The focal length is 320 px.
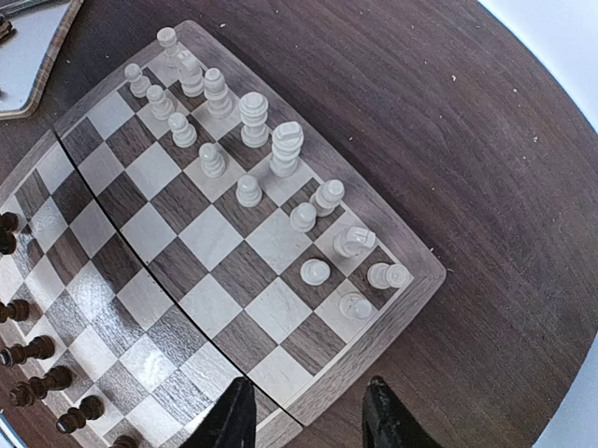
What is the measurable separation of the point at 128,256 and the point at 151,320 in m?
0.043

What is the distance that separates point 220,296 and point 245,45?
0.682ft

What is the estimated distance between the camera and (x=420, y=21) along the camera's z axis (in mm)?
276

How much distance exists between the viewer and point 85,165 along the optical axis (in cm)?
18.6

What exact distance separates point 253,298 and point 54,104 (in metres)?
0.254

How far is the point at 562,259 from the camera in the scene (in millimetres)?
249

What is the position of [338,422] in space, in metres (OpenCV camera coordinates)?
(0.026, 0.148, 0.201)

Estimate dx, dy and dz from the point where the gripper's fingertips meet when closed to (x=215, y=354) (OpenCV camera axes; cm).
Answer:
(-5.6, 2.7, 8.5)

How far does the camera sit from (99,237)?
0.590ft

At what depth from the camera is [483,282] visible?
23.3cm

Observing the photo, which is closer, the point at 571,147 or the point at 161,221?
the point at 161,221

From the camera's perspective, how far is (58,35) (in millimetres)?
215

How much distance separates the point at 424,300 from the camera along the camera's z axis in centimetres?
20.0

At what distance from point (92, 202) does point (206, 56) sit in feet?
0.443

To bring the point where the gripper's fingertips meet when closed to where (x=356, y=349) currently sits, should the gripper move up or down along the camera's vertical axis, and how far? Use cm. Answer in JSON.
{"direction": "down", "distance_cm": 2.7}

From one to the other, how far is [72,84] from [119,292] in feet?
0.664

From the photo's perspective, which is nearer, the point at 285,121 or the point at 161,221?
the point at 161,221

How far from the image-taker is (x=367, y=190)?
20.8 centimetres

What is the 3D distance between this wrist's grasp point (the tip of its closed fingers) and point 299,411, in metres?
0.107

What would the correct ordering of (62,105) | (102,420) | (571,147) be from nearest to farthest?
1. (102,420)
2. (62,105)
3. (571,147)

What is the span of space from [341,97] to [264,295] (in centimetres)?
16.6

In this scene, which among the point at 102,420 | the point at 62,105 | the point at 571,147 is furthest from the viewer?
the point at 571,147

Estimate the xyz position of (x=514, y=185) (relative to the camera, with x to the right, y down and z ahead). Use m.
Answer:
(0.199, -0.034, 0.254)

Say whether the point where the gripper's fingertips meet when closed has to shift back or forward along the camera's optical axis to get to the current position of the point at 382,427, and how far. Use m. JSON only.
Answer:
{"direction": "back", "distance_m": 0.024}

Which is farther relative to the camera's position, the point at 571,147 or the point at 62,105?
the point at 571,147

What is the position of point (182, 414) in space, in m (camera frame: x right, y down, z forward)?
(-0.078, 0.124, 0.167)

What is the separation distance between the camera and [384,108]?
0.815ft
